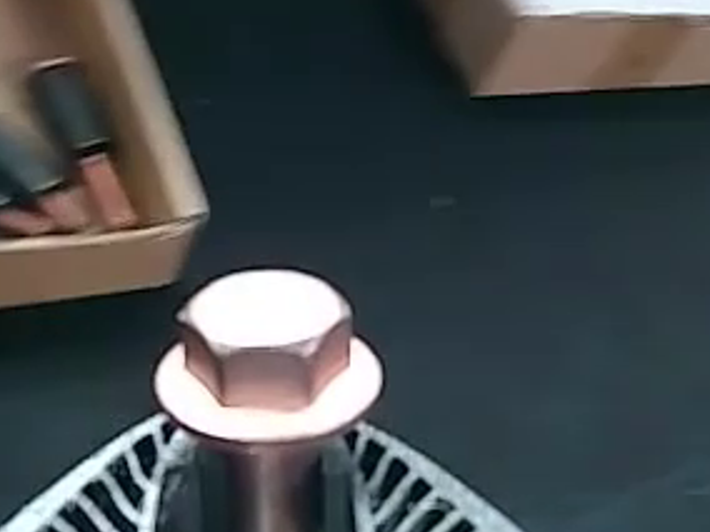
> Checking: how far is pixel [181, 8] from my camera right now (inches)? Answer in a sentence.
Pixel [181, 8] sits 20.7 in from the camera.
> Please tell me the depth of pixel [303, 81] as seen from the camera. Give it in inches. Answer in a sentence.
Relative to the camera, pixel [303, 81] sits at a depth of 20.7 in.
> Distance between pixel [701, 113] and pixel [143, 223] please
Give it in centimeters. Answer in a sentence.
The distance separating pixel [701, 113] and pixel [143, 223] is roughly 33.9 cm.
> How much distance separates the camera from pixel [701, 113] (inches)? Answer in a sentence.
Pixel [701, 113] has a depth from the camera of 24.7 in.
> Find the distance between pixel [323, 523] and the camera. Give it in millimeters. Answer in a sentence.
In camera coordinates, pixel [323, 523] has a depth of 122 mm.
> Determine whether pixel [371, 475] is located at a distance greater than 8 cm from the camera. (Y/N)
Y
